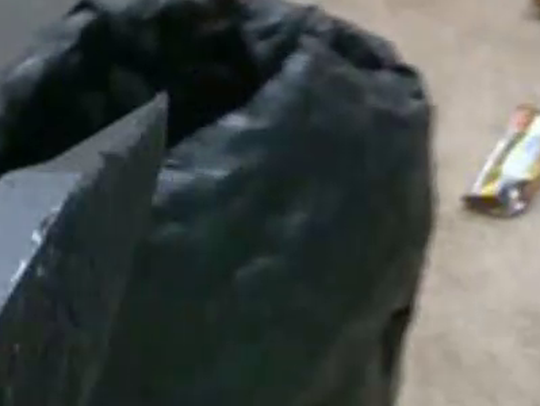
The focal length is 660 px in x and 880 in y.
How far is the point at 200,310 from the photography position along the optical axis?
0.26 meters

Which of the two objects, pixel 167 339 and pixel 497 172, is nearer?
pixel 167 339

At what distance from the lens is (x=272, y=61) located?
438 mm

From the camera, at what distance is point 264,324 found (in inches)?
10.76

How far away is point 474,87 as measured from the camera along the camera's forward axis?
0.89m

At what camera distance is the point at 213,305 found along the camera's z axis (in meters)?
0.26

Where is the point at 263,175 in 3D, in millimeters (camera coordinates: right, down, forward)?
(-2, -8, 254)

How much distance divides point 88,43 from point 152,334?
224 mm

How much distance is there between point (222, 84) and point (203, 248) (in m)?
0.23

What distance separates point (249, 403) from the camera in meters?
0.29

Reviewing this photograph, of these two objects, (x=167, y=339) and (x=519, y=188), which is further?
(x=519, y=188)

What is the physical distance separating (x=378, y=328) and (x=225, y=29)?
204mm

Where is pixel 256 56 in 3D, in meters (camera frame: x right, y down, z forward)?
(-0.008, -0.075, 0.445)

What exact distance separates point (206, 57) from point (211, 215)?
0.23 metres

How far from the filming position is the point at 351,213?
286 millimetres

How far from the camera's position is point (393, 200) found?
0.30 m

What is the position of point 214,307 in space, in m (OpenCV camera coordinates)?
(-0.020, 0.030, 0.261)

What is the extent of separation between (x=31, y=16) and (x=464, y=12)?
0.65 metres

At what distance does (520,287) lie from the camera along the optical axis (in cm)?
63.7

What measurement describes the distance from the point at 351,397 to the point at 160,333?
113mm
